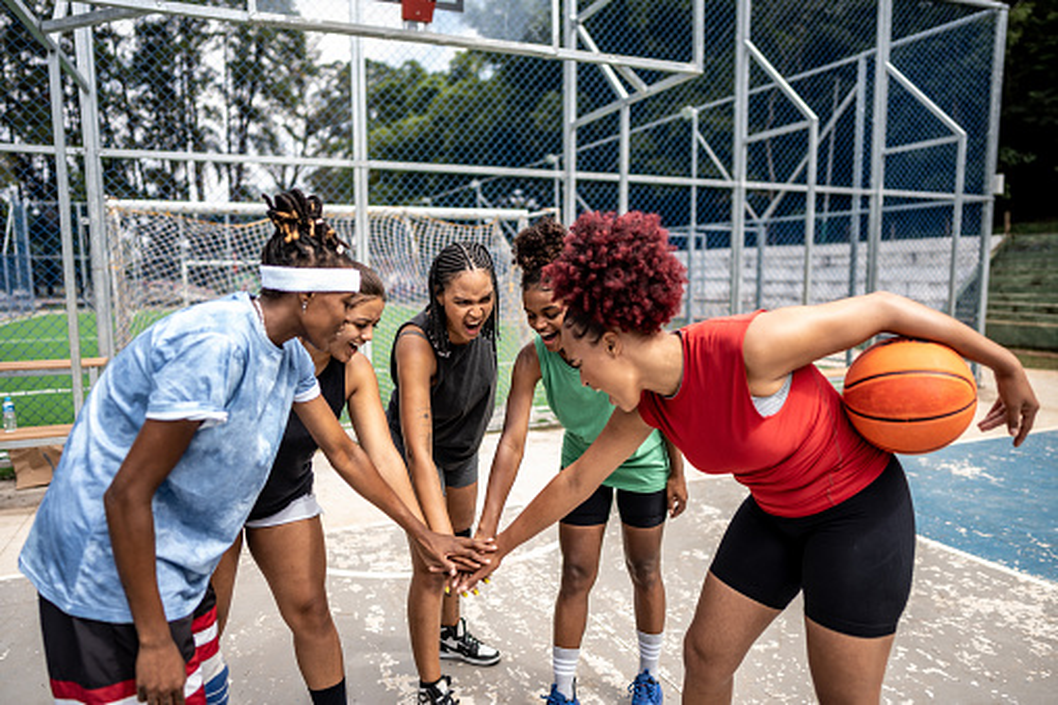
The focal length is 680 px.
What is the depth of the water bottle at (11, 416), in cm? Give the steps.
Endpoints: (8, 396), (10, 432)
True size ≈ 33.2 cm
Size in the image = √((10 − 8)² + (432 − 396)²) = 36 px
Depth = focal length × true size ÷ size in the image = 680 × 33.2 ÷ 36 = 627.1 cm
